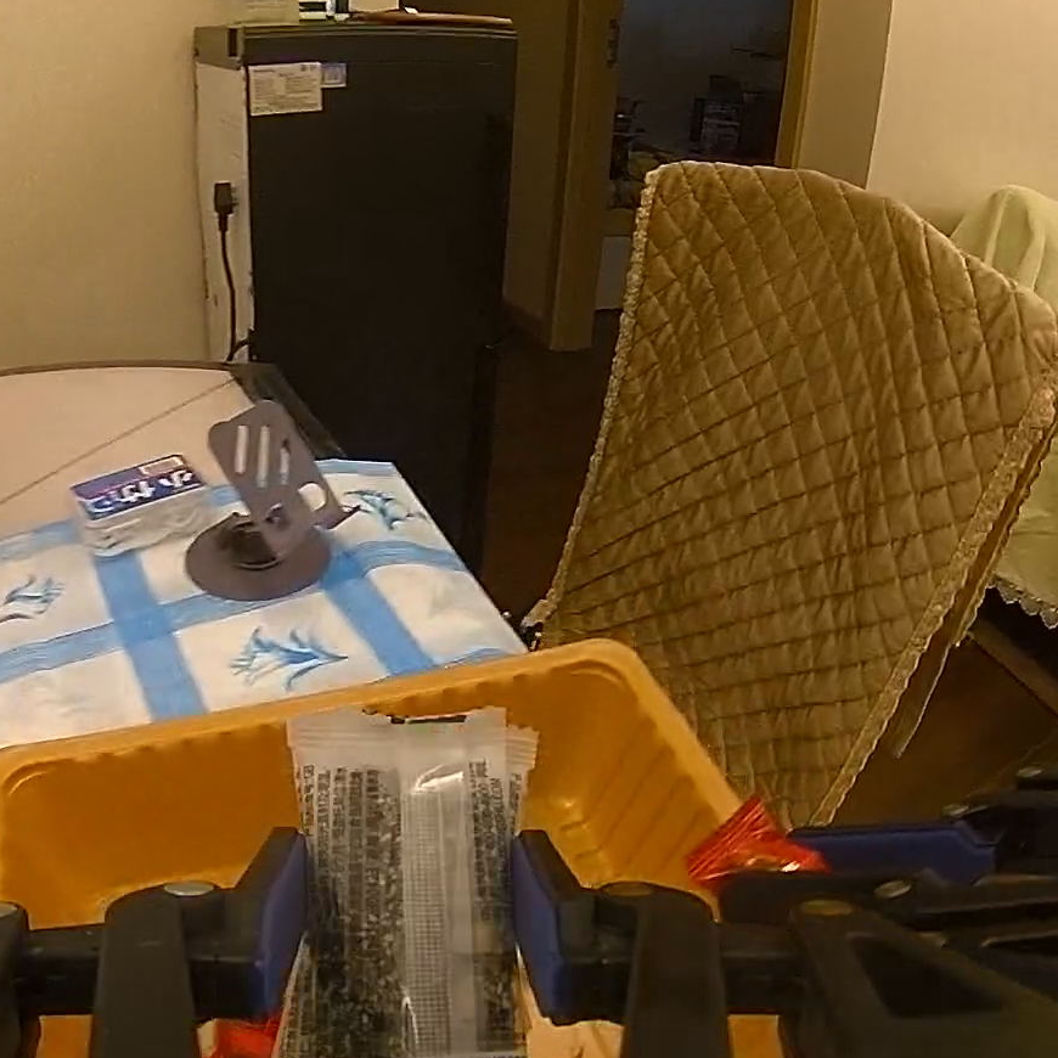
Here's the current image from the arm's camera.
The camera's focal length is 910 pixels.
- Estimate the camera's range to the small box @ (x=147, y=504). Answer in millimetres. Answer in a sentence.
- From the viewpoint of this photo, the small box @ (x=147, y=504) is 536 mm away.
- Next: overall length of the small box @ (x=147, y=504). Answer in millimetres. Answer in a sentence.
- The object referred to as the small box @ (x=147, y=504) is roughly 84 mm long.
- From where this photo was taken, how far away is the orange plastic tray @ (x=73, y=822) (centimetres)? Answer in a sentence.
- The distance from the camera to the orange plastic tray @ (x=73, y=822) is 33 cm.
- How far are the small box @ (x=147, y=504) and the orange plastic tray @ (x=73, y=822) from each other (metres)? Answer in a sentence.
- A straight line from the small box @ (x=147, y=504) to the orange plastic tray @ (x=73, y=822) would be 0.25 m long.
